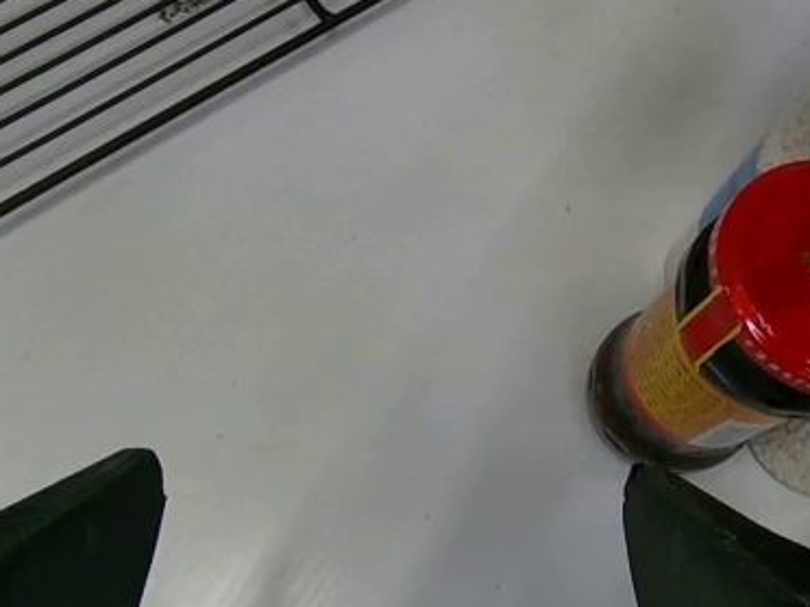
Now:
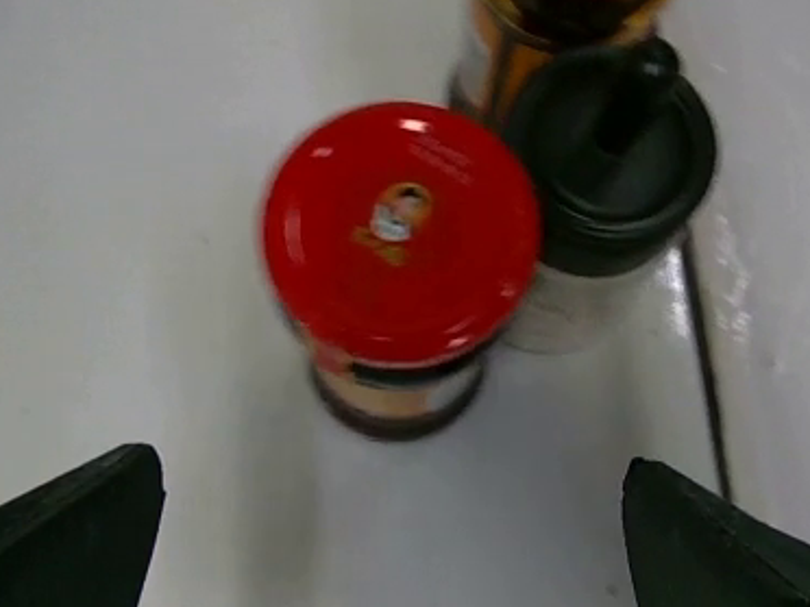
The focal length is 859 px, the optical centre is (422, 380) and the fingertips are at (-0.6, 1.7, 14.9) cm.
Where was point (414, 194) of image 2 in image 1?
out of view
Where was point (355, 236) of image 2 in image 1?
[803, 256]
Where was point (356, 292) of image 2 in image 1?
[774, 292]
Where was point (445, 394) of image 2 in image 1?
[721, 436]
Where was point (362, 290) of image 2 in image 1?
[780, 294]
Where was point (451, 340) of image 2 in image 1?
out of view
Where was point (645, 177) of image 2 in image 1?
out of view
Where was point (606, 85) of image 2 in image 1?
out of view
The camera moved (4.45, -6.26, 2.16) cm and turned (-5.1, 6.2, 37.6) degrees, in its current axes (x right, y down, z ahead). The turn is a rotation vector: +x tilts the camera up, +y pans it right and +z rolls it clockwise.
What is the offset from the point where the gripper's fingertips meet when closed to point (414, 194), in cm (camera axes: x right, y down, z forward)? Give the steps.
In image 1: out of view, so can't triangulate
Depth ≈ 20.2 cm
Right of the camera = (x - centre x) × depth / focal length = (414 - 422) × 20.2 / 859 = -0.2 cm
Down from the camera = (y - centre y) × depth / focal length = (194 - 380) × 20.2 / 859 = -4.4 cm
Offset = (right, down, depth) - fingertips = (-0.2, -4.4, 20.2) - (-0.6, 1.7, 14.9) = (0.4, -6.1, 5.3) cm
Is that point where the fingertips would close? no
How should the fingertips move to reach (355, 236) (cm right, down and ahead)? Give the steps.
In image 1: (803, 256)
Lens distortion: small
Without the rotation = (803, 256) rotated by (5.1, -6.2, -37.6) degrees = (536, 9)
Parallax in y = 9 - 236 = -227 px
Pixels from centre = 9 - 380 = -371 px
Depth = (focal length × move down - pixels from centre × move ahead) / parallax = (859 × (-6.26) - (-371) × 2.16) / (-227) = (-5377.34 - (-801.36)) / (-227) = -4575.98 / (-227) = 20.2 cm
Right of the camera = (x - centre x) × depth / focal length = (355 - 422) × 20.2 / 859 = -1.6 cm
Down from the camera = (y - centre y) × depth / focal length = (236 - 380) × 20.2 / 859 = -3.4 cm
Offset = (right, down, depth) - fingertips = (-1.6, -3.4, 20.2) - (-0.6, 1.7, 14.9) = (-1.0, -5.1, 5.3) cm
Is that point where the fingertips would close? no
